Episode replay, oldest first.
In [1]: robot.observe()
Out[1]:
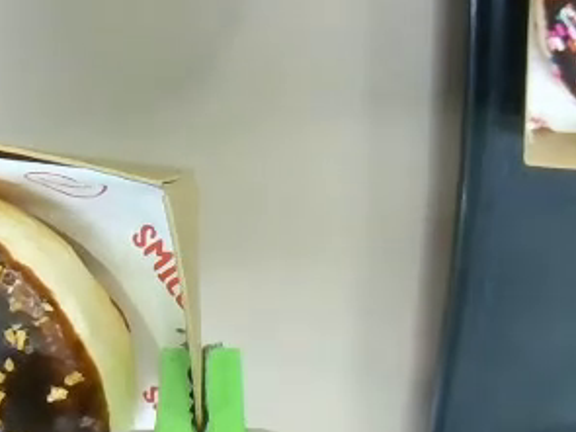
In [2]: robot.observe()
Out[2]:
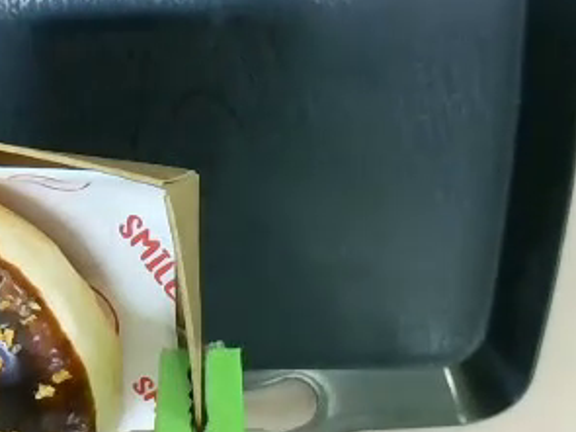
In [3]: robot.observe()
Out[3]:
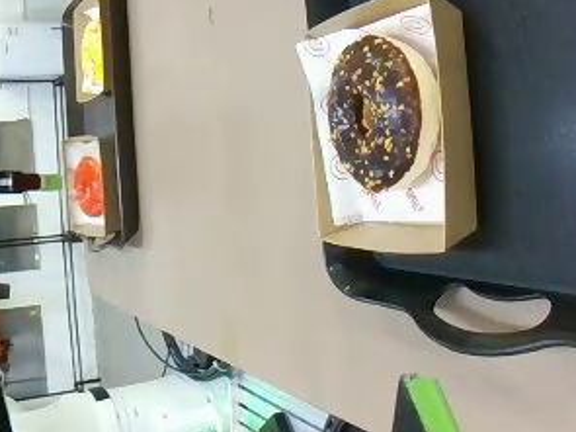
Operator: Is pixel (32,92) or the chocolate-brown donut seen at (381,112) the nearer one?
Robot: The chocolate-brown donut seen at (381,112)
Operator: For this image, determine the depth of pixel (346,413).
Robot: 541 mm
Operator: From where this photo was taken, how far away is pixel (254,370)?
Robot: 672 mm
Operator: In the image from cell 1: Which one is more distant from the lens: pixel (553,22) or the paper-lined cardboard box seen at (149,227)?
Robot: Pixel (553,22)
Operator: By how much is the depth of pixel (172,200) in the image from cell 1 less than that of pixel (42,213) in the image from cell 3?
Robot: 4186 mm
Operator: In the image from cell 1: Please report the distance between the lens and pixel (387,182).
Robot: 343 mm
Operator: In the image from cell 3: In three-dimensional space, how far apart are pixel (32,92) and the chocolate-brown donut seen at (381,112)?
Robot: 4264 mm
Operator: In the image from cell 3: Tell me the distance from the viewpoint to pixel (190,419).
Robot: 1057 mm
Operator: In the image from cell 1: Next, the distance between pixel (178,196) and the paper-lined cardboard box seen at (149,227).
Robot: 8 mm
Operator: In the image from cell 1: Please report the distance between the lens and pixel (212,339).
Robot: 377 mm
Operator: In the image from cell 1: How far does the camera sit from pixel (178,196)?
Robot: 136 mm
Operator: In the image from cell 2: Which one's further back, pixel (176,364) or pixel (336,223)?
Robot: Pixel (336,223)
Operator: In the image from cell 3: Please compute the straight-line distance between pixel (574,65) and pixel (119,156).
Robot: 679 mm
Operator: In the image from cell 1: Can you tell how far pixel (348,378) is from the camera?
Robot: 393 mm
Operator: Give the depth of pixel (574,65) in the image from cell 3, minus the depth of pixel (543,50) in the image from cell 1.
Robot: 51 mm
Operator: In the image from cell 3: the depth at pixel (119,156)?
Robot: 904 mm
